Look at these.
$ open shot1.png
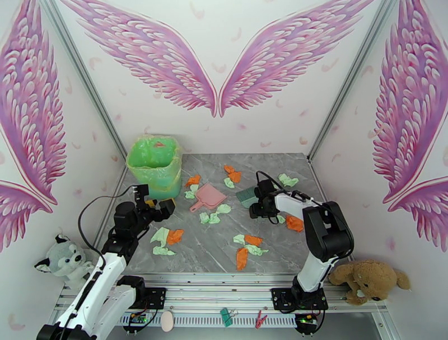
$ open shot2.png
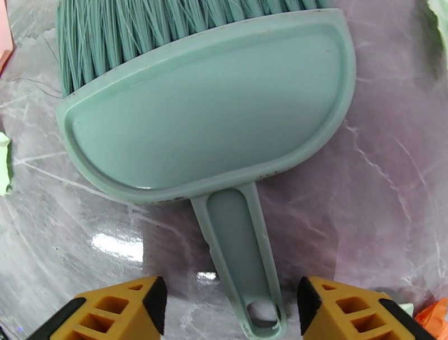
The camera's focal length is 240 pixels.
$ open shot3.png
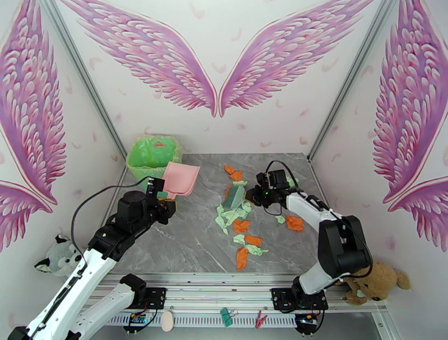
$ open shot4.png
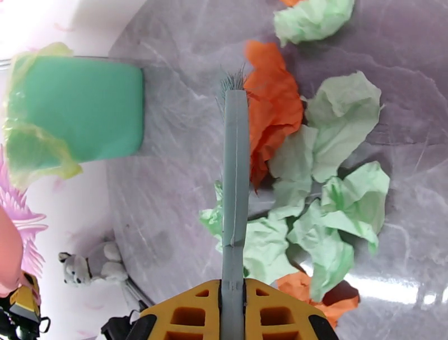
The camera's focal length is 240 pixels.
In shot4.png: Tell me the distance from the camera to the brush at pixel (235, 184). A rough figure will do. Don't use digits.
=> eighty-four millimetres
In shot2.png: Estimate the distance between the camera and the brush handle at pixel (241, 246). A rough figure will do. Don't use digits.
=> eighty-six millimetres
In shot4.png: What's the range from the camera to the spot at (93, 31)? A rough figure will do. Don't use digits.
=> four hundred sixty-eight millimetres
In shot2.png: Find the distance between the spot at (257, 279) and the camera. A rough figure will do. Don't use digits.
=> eighty-nine millimetres
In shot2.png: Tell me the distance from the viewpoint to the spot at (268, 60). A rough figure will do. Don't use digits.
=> seventy-six millimetres
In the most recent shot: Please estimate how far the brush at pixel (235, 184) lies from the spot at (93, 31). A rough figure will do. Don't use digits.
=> six hundred sixty millimetres
